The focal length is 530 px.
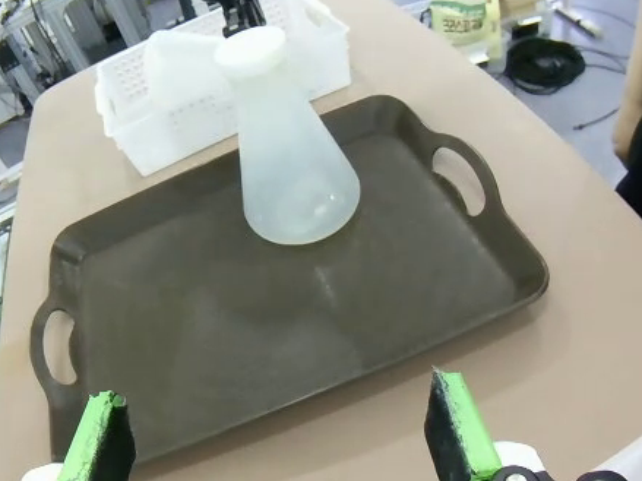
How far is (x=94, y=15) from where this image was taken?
2576 mm

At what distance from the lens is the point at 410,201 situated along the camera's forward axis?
1.512ft

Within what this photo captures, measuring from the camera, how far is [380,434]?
33.5 cm

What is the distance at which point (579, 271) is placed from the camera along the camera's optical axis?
38.1 cm

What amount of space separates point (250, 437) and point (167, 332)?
0.125 m

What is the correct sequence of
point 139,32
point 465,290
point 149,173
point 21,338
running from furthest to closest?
point 139,32 → point 149,173 → point 21,338 → point 465,290

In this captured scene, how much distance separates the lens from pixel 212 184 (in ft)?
1.720

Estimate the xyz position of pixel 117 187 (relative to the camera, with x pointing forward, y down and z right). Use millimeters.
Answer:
(584, -63, -234)

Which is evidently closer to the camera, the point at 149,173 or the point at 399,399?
the point at 399,399

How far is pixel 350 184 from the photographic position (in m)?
0.447

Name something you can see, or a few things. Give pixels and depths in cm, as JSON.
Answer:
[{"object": "flask", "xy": [290, 160], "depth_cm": 40.0}, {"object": "tray", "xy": [225, 335], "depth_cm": 41.2}]

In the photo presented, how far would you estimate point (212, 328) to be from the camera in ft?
1.372

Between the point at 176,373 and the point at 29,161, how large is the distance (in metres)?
0.481

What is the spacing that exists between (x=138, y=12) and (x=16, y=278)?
2.421 metres

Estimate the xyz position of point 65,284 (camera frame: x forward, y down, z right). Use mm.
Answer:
(480, 41, -251)

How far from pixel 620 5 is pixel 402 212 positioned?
8.716ft

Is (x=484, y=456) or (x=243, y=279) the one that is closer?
(x=484, y=456)

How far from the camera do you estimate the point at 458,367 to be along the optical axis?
0.354 meters
